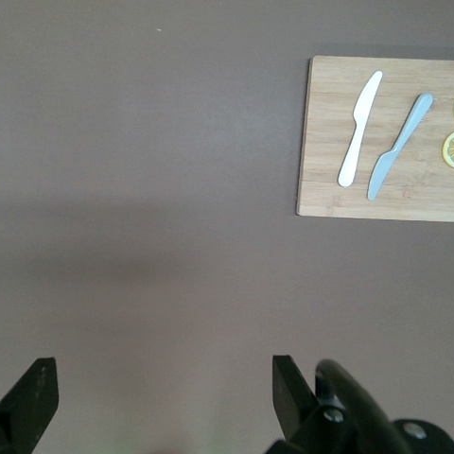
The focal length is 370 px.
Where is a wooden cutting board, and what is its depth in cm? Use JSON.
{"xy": [423, 189], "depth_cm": 57.2}
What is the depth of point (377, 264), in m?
0.605
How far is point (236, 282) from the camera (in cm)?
61.3
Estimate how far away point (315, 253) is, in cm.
60.3
